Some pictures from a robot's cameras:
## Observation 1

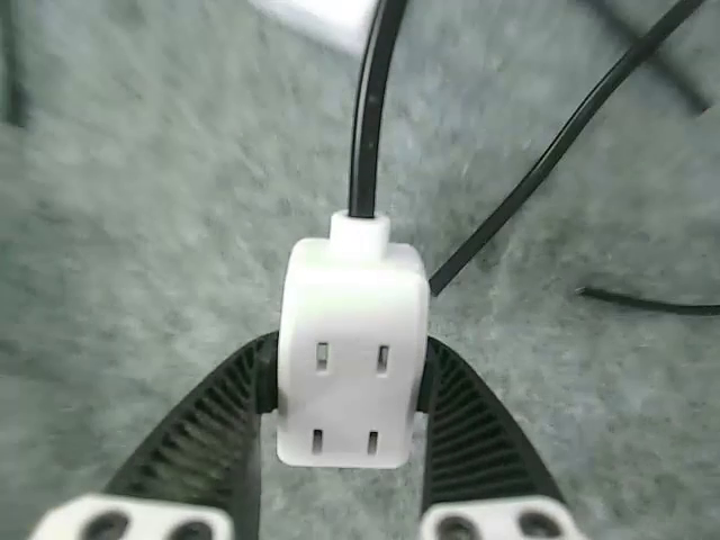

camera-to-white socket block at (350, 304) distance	4.3 in.
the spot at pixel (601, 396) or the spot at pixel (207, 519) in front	The spot at pixel (207, 519).
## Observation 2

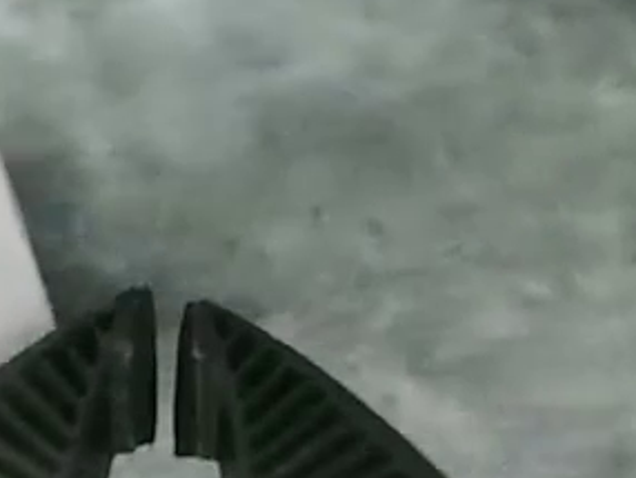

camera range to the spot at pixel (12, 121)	4.6 in.
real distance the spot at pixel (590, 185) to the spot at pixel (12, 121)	2.8 in.
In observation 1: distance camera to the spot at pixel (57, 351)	7.5 in.
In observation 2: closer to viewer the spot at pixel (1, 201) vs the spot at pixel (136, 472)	The spot at pixel (1, 201).
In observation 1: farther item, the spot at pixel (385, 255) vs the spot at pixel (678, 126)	The spot at pixel (678, 126).
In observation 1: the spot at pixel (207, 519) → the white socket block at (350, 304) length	2.0 in.
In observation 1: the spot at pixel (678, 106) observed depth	6.6 in.
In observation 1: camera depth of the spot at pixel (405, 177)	6.9 in.
